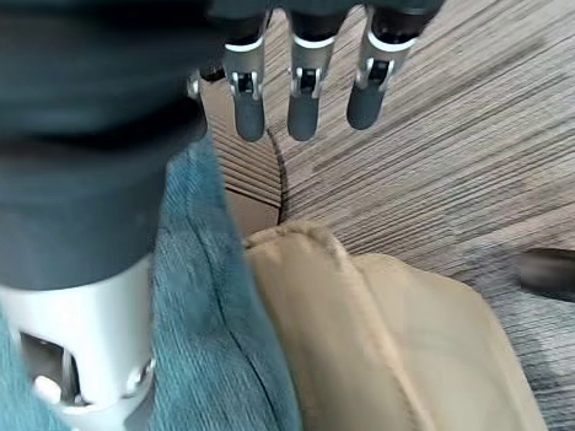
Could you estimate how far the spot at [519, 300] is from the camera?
59.3 cm
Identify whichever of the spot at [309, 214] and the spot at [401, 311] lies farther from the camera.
the spot at [309, 214]
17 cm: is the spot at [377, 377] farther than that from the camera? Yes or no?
yes
